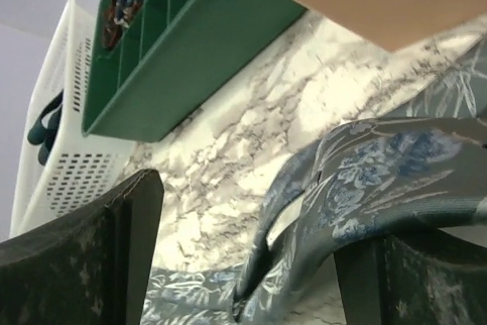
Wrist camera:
Tell me whether the fabric at pixel (x=399, y=172) has to head closer to the camera or farther from the camera to reach the green plastic compartment tray at pixel (x=196, y=32).

farther

With the fabric at pixel (x=399, y=172) as the goal, is the required motion of the white basket at pixel (x=84, y=167) to the left or to the right in the image?

right

Would you say the claw sits to the right of the green plastic compartment tray at pixel (x=196, y=32)? Write 1 for yes and 0 for no.

1

Tell me: is the green plastic compartment tray at pixel (x=196, y=32) closer to or farther from the camera than the white basket at pixel (x=84, y=167)?

closer

Determine whether the green plastic compartment tray at pixel (x=196, y=32) is down or up from the white basket at pixel (x=84, y=167) in the image.

up

